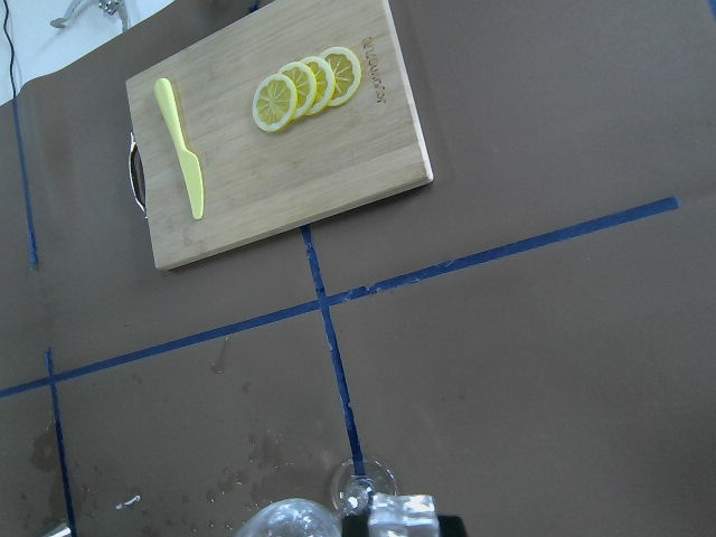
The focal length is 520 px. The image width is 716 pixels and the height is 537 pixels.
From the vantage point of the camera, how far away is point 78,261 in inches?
25.99

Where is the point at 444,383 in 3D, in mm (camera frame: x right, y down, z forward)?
(78, 106, 471)

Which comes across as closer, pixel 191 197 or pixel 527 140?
pixel 527 140

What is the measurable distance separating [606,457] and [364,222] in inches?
11.57

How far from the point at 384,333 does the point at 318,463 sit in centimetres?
14.7

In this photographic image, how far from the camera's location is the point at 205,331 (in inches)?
22.71

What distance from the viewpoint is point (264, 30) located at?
551 millimetres

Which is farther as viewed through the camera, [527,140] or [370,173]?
[370,173]

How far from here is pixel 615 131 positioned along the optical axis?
16.94 inches

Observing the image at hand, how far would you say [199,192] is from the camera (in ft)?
1.86

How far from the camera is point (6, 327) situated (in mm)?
706

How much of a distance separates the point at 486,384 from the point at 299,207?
0.809 feet

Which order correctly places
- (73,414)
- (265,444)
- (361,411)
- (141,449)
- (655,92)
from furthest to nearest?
1. (73,414)
2. (141,449)
3. (265,444)
4. (361,411)
5. (655,92)

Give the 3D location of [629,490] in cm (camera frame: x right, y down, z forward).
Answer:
(21.4, 17.8, 41.0)

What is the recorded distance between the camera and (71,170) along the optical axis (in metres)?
0.68

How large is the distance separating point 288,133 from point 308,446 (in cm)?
31.9

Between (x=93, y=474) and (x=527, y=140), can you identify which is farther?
(x=93, y=474)

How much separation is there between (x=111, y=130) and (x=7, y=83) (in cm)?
41.4

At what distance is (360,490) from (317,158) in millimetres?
325

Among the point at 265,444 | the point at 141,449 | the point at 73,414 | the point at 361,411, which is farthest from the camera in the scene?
the point at 73,414

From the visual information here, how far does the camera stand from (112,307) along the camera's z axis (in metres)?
0.63

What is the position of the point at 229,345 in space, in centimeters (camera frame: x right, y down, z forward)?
(-14.1, 8.5, 56.3)

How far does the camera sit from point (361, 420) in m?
0.50
